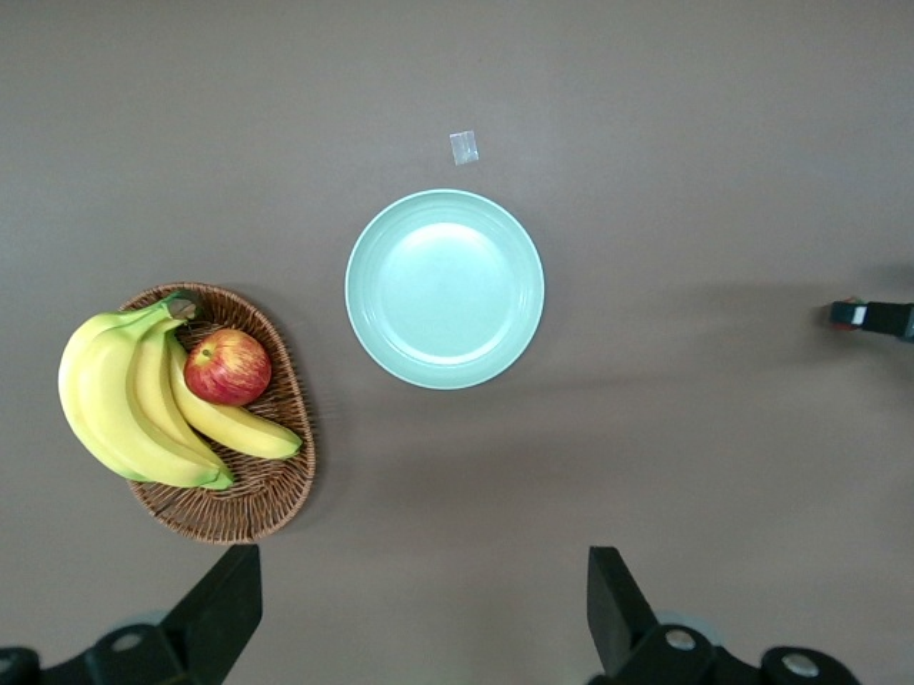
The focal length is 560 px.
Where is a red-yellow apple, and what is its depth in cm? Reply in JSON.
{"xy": [226, 370], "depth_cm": 51.9}
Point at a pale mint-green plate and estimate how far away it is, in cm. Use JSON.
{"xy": [446, 288], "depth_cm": 56.8}
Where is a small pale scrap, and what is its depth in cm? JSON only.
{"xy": [461, 141], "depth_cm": 55.0}
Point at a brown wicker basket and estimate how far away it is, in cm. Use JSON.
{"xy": [267, 493], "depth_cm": 60.6}
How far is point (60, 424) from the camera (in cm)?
60.6
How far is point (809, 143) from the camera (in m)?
0.542
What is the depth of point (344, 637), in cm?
63.7
